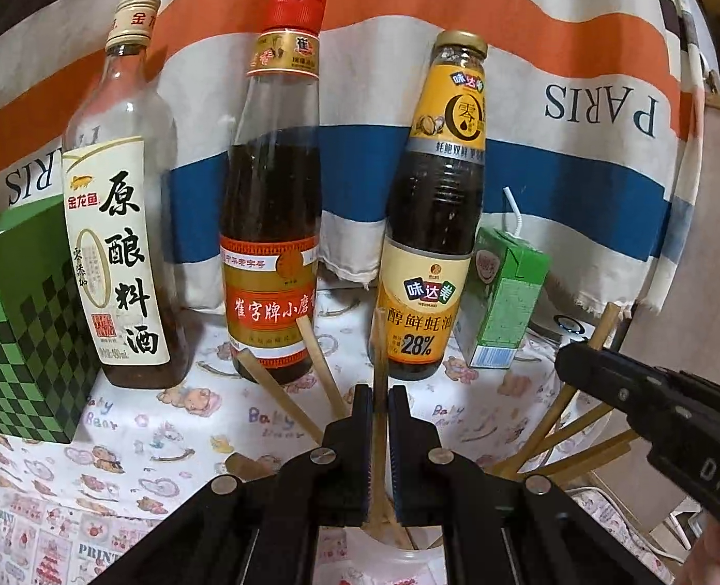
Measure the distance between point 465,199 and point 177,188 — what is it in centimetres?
17.5

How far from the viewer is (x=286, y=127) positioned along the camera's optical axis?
5.98 inches

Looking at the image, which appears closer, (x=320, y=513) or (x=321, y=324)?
(x=320, y=513)

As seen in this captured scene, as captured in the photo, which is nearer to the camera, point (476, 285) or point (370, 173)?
point (370, 173)

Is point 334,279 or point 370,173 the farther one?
point 334,279

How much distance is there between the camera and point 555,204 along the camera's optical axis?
24.1 centimetres

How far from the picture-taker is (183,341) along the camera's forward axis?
199 mm

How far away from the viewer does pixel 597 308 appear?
198 mm

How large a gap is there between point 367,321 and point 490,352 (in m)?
0.112

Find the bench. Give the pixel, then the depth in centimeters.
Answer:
[170, 448], 16.8 centimeters

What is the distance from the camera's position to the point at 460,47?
0.143m

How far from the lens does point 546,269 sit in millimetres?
211

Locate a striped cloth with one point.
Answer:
(558, 122)

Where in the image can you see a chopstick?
[378, 360]

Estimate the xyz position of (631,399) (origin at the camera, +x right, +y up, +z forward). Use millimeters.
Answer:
(102, -39, 82)

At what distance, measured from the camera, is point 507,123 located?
20.8cm

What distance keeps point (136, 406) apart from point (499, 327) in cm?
27.2

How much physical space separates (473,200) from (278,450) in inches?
8.21

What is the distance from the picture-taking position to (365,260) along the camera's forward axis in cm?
22.0

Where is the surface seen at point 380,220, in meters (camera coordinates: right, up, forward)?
(0.014, 0.048, 0.206)

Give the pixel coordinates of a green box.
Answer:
[10,329]
